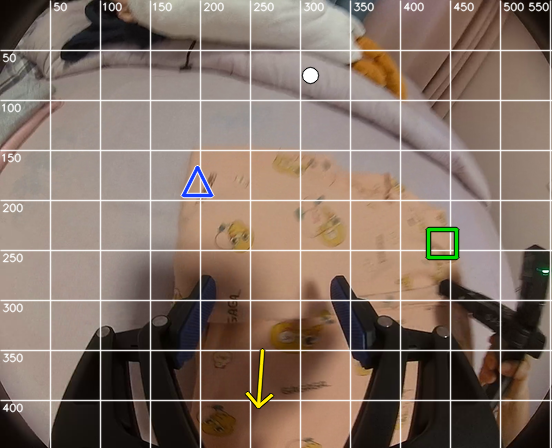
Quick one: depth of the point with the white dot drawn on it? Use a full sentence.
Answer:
Measured from the camera, the point with the white dot drawn on it is 31.9 cm away.
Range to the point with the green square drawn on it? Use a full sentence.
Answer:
The estimated depth of the point with the green square drawn on it from the camera is 23.6 cm.
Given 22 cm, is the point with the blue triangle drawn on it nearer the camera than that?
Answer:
yes
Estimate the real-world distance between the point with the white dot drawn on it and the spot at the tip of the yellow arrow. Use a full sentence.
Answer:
The 3D distance between the point with the white dot drawn on it and the spot at the tip of the yellow arrow comes to 45.8 cm.
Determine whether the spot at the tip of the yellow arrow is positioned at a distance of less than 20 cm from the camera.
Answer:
yes
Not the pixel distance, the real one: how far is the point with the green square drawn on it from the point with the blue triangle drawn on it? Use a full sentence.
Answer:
As the crow flies, the point with the green square drawn on it to the point with the blue triangle drawn on it is 31.9 cm.
